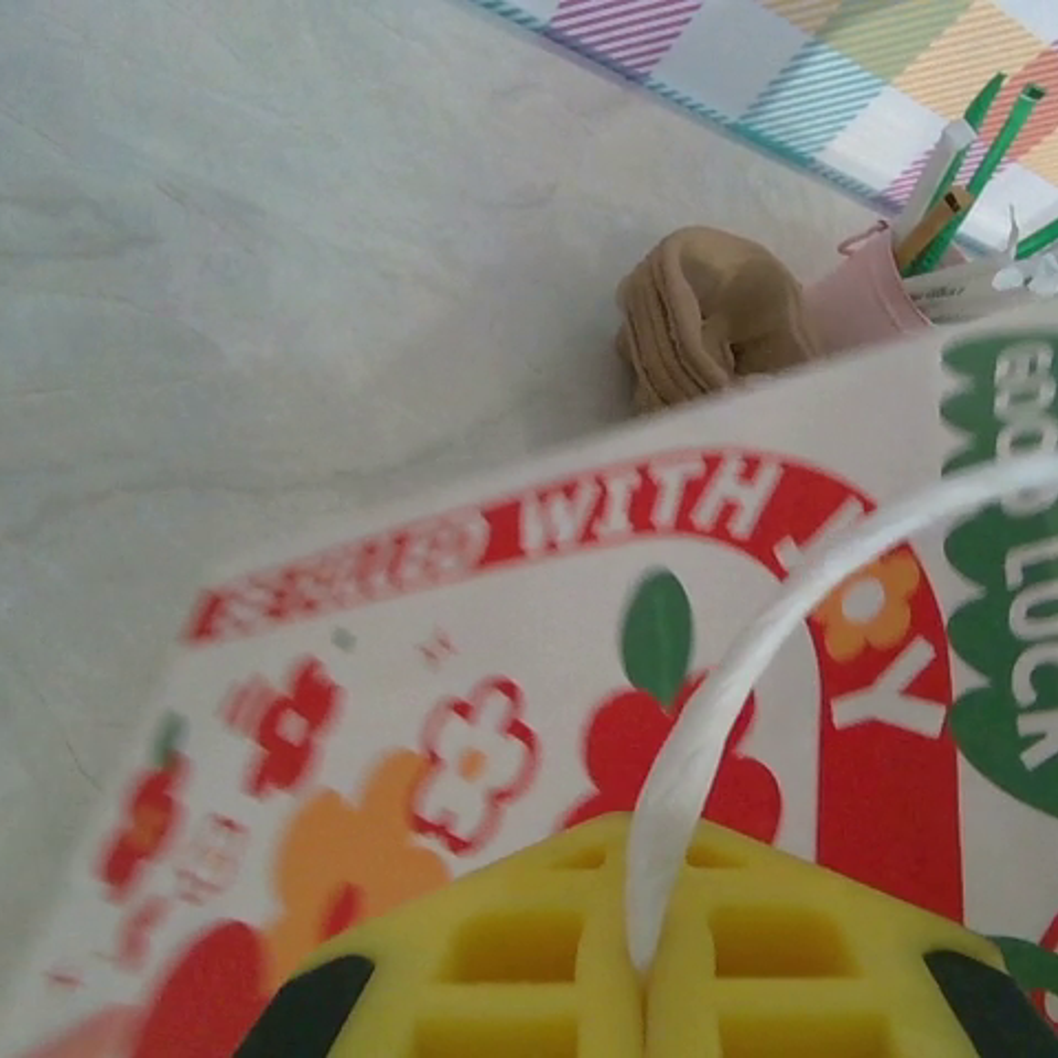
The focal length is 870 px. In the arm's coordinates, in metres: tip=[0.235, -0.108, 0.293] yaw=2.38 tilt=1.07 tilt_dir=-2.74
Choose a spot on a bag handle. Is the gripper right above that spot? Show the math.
Bag handle: pixel (688, 761)
Where the gripper would land: (168, 946)
Error right in the picture: about -0.003 m
Error up in the picture: about 0.009 m
Picture right, in the arm's axes = (cos(yaw), sin(yaw)) = (cos(2.38), sin(2.38)) = (-0.724, 0.690)
Picture up, in the arm's axes = (-sin(yaw), cos(yaw)) = (-0.690, -0.724)
Move = error right * picture right + error up * picture up = -0.003 * (-0.724, 0.690) + 0.009 * (-0.690, -0.724) = (-0.004, -0.009) m
Target = tip + move = (0.235, -0.108) + (-0.004, -0.009) = (0.231, -0.117) m
Distance to move = sqrt((-0.004)^2 + (-0.009)^2) = 0.010 m
Lined up (within 0.02 m)? 0.010 < 0.02, so yes
